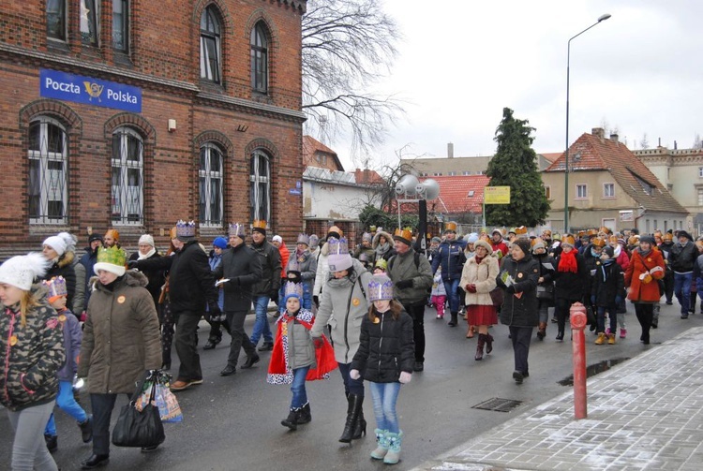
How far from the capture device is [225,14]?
20750 mm

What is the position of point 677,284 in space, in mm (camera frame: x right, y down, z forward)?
(7563, 1132, 17156)

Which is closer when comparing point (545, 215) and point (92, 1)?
point (92, 1)

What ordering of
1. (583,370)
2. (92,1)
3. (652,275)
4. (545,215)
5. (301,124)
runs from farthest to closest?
(545,215), (301,124), (92,1), (652,275), (583,370)

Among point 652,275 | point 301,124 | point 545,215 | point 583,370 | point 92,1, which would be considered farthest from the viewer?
point 545,215

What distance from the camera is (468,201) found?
64.2 m

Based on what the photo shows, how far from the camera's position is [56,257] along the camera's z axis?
8.78 m

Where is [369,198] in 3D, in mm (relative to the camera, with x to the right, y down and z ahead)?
(931, -1862, 37625)

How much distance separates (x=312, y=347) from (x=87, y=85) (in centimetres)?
1185

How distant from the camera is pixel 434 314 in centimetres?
1728

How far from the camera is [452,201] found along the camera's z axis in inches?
2586

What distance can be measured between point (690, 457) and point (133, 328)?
4.62 metres

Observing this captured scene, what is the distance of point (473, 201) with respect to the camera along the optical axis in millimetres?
63562

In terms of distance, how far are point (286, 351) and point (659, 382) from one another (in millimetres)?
4726

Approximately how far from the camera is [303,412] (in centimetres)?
754

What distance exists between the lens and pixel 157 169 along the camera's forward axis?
61.2 ft

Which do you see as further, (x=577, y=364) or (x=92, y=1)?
(x=92, y=1)

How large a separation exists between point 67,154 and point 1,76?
222 cm

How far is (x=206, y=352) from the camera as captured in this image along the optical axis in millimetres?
11898

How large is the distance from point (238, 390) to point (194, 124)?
40.1 ft

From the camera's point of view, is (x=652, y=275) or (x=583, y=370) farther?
(x=652, y=275)

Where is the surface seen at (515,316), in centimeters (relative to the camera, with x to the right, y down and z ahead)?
(215, 106, 970)

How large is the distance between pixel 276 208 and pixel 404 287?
43.9 ft
